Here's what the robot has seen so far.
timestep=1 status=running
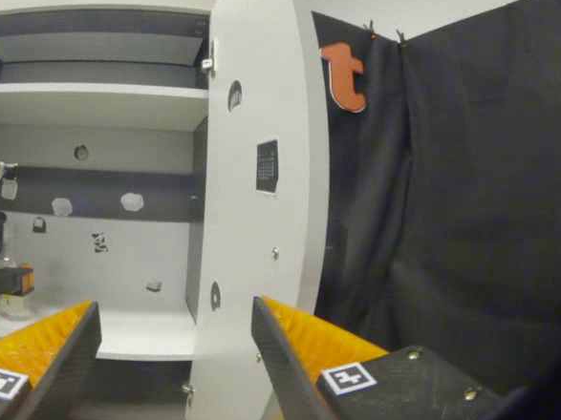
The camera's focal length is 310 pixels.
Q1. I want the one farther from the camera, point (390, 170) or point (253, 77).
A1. point (390, 170)

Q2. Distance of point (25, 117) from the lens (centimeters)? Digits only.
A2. 40.9

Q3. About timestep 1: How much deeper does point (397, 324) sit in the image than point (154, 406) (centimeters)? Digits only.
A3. 54.6

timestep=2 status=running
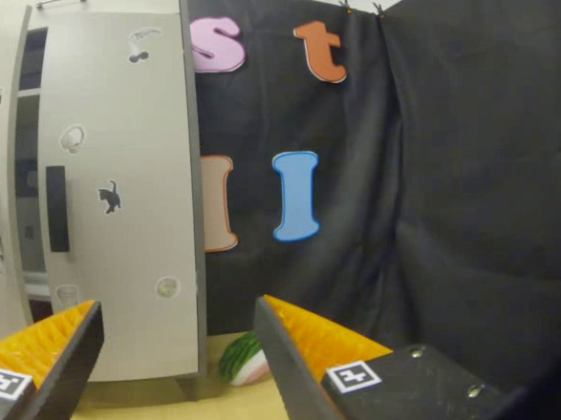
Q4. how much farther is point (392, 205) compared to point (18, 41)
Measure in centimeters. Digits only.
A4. 84.9

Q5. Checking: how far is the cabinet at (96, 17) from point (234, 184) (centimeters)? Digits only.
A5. 62.2

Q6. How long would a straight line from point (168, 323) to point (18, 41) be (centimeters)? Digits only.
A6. 61.2

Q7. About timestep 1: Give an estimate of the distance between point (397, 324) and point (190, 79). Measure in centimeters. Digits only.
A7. 116.8

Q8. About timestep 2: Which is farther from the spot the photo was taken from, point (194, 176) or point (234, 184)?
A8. point (234, 184)

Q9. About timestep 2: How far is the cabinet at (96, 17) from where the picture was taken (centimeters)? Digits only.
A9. 38.2

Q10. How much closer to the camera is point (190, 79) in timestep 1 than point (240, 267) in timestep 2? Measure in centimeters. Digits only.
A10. 30.9

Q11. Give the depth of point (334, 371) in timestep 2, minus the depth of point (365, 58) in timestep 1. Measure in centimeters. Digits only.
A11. -88.4

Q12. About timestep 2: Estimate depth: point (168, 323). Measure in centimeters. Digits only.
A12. 49.5

